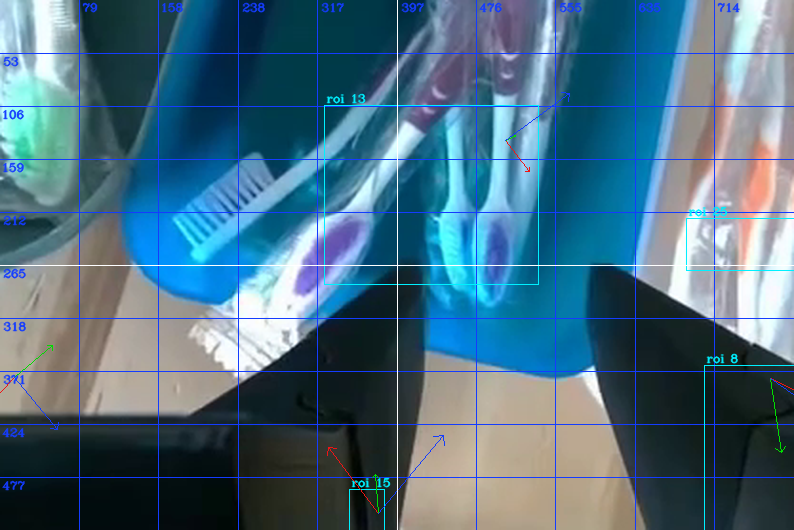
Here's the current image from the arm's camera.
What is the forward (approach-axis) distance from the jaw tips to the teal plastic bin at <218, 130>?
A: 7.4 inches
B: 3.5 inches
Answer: B: 3.5 inches
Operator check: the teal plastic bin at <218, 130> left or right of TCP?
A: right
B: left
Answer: B: left
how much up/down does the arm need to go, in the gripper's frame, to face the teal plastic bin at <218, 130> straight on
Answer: up: 0.3 inches
